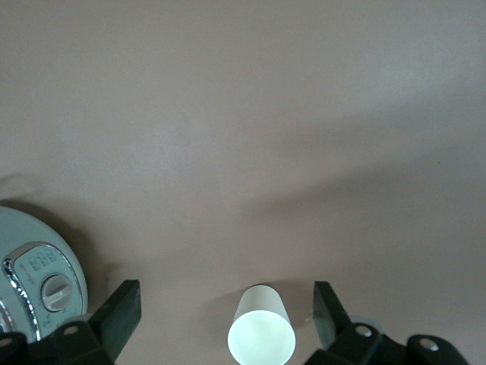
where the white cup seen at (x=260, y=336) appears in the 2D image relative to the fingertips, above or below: below
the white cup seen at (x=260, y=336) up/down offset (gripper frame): down: 0.124 m
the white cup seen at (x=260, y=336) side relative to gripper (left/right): right
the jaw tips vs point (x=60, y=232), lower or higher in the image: lower
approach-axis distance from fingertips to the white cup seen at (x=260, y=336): 0.160 m
